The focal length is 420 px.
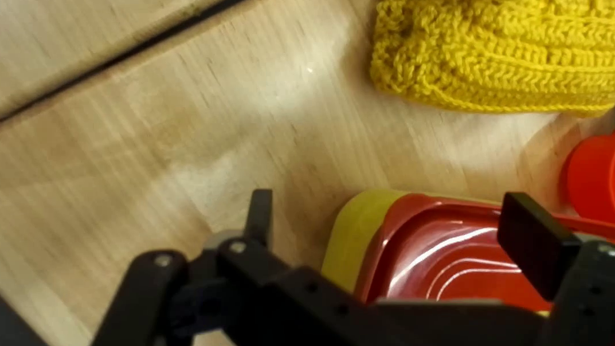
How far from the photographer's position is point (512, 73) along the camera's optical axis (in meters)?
0.212

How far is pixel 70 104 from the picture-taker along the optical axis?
0.193 meters

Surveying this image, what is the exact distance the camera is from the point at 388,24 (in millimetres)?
223

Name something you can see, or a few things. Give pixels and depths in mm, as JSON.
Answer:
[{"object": "yellow knitted cloth", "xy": [519, 44], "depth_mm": 211}, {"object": "orange lid", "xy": [450, 250], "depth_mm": 184}]

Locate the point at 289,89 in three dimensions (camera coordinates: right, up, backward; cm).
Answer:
(-1.0, 4.6, -22.9)

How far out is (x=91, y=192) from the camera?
20.5 centimetres

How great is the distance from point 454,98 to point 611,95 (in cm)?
11.1

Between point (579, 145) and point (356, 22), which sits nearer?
point (356, 22)

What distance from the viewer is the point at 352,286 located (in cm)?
19.5

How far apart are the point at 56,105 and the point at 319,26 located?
134 millimetres

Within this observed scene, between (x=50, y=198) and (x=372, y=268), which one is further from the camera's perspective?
(x=50, y=198)

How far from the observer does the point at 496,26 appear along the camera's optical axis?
0.201 meters

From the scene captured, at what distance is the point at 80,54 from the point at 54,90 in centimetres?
2.2

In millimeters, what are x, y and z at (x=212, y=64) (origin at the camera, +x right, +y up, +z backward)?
(-48, 55, -211)

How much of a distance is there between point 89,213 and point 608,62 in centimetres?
29.0

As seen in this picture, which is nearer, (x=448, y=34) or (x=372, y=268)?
(x=372, y=268)

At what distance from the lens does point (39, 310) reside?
0.210m

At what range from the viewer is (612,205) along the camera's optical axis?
0.279 metres
